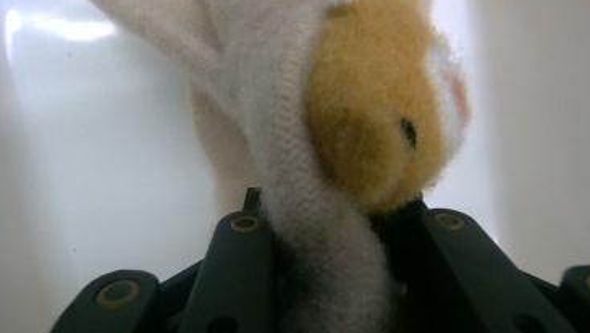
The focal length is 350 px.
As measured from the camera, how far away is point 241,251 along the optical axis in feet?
0.230

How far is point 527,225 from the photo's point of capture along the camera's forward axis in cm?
16.9

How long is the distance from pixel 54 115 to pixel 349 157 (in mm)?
109

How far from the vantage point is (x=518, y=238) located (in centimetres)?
16.8

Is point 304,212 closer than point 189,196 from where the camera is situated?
Yes

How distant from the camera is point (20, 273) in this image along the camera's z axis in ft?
0.394

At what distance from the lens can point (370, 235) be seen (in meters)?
0.077

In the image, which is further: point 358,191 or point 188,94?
point 188,94

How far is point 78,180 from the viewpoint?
12.4cm

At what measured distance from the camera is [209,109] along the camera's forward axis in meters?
0.126

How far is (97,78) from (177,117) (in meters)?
0.029

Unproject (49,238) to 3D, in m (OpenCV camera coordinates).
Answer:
(-0.085, 0.025, 0.122)

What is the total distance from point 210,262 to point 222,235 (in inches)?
0.42

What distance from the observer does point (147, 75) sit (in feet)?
0.424

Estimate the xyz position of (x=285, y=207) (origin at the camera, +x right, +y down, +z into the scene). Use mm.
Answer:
(-2, 9, 75)

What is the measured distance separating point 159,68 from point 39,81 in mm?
39

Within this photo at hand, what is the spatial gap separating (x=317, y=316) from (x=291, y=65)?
52mm

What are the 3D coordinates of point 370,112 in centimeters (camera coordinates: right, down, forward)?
(1.4, -1.0, 6.5)

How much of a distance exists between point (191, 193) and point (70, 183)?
0.134ft

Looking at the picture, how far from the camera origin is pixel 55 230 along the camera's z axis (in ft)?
0.402

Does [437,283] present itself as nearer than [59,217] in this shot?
Yes
